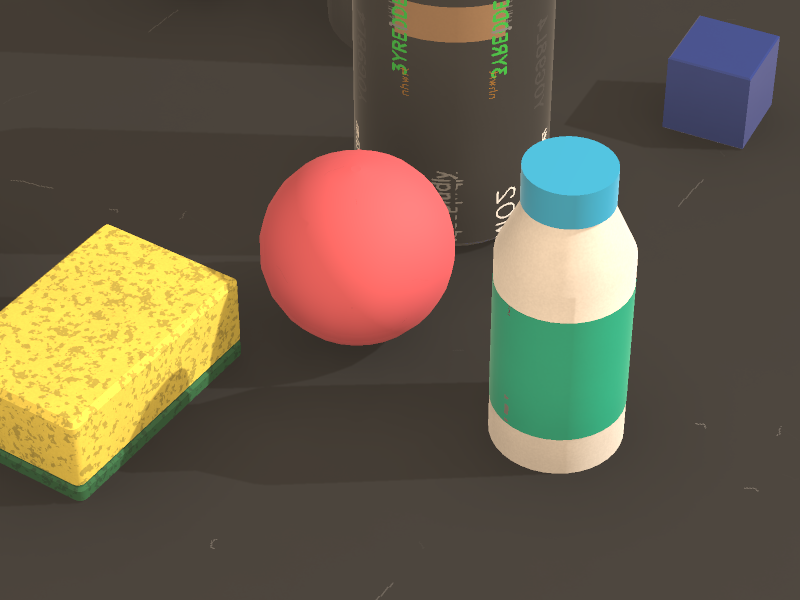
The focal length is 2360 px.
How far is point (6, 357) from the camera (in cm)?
76.1
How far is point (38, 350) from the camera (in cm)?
76.4
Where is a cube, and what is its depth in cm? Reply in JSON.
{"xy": [720, 81], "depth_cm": 89.0}
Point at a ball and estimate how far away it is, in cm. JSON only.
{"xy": [357, 247], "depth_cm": 77.2}
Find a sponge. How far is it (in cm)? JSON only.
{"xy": [108, 357], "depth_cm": 76.1}
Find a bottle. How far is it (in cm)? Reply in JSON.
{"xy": [562, 311], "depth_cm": 72.5}
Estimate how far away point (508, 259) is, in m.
0.728
